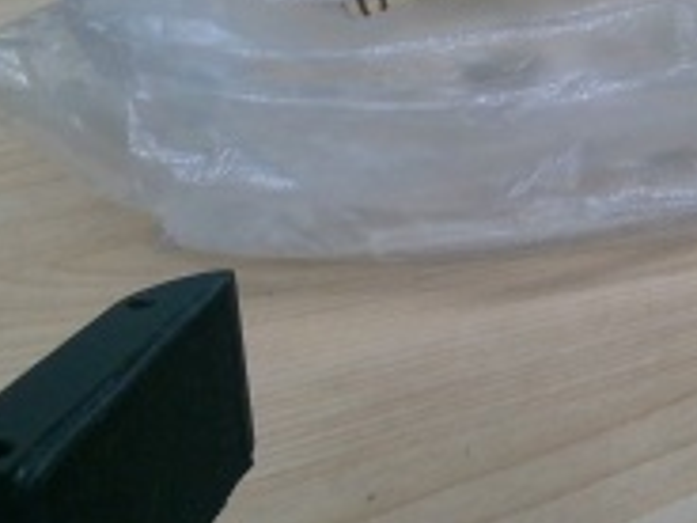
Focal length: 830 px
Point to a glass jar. I can't see the glass jar here.
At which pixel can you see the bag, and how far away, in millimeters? (524, 47), 187 mm
